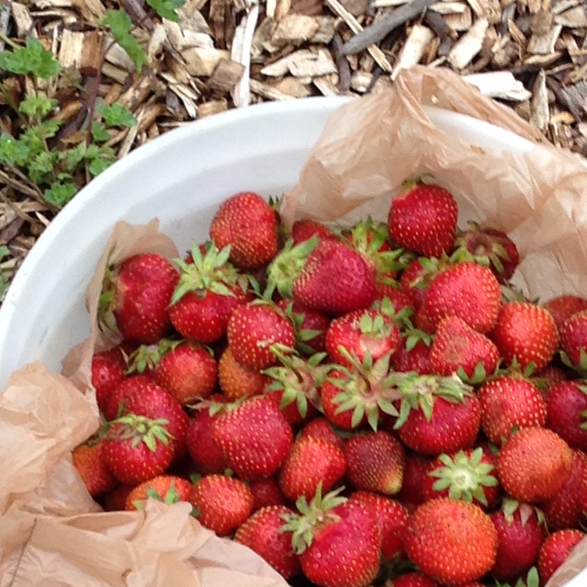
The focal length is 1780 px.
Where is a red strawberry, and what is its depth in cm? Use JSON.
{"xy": [451, 541], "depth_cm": 59.3}
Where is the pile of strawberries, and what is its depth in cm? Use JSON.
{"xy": [367, 412], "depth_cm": 63.2}
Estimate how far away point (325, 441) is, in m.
0.628
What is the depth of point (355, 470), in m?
0.633
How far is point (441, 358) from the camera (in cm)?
63.5
